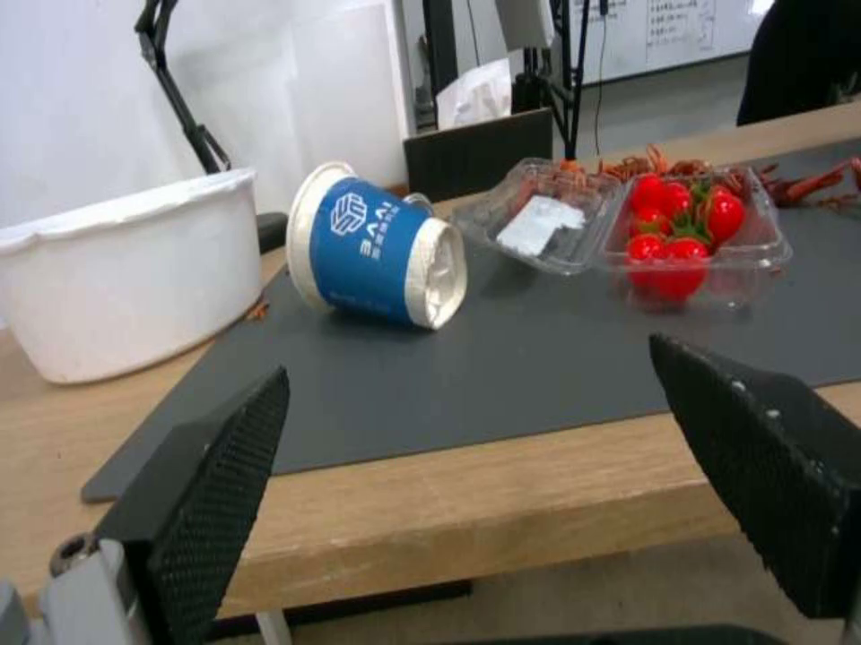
The true length of the blue paper cup, not its pixel size, is 13 cm.
The z-distance from the camera to the large white basin-like bowl is 31 cm.
